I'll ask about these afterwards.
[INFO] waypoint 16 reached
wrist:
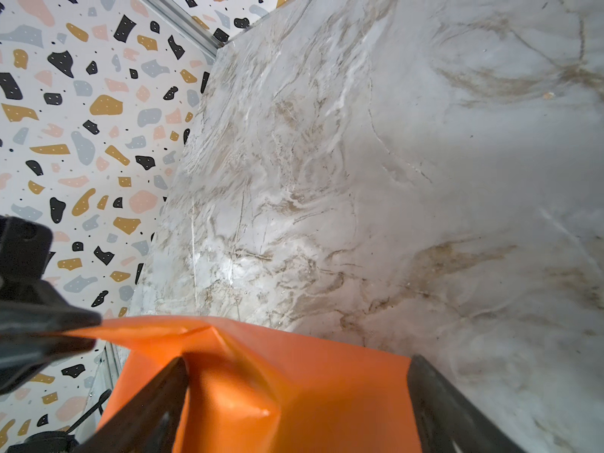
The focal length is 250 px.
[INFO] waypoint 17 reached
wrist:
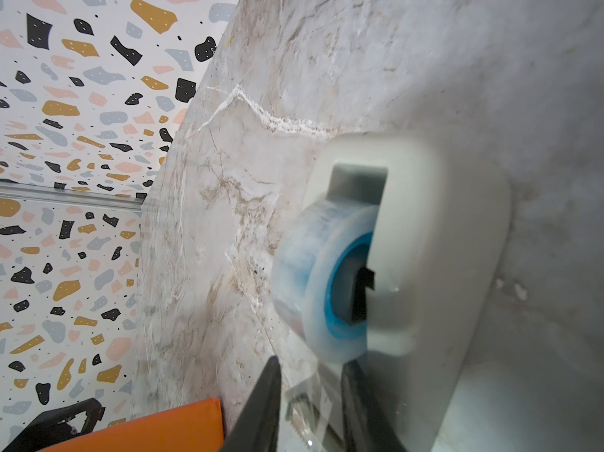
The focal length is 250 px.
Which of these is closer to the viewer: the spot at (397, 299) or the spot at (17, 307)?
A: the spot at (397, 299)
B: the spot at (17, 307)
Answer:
A
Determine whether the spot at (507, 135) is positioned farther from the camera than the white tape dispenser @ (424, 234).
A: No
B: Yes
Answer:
B
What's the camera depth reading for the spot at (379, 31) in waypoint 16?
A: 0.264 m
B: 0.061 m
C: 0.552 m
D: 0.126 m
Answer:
A
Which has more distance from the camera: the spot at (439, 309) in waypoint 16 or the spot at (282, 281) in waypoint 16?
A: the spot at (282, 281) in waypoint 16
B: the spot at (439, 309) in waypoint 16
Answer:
A
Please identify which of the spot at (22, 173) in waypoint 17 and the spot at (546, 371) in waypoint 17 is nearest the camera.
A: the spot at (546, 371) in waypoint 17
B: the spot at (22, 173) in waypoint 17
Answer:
A
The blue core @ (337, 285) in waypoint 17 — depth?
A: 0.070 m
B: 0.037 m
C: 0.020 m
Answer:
A
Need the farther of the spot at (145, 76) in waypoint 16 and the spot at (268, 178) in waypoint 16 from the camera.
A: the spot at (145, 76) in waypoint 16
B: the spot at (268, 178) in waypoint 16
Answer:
A
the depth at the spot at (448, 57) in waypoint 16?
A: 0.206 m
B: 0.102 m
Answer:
A
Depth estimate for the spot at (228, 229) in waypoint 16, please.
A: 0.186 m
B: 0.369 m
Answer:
B
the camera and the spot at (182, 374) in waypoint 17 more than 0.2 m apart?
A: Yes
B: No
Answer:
A
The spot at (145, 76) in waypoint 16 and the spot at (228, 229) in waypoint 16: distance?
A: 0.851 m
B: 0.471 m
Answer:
B
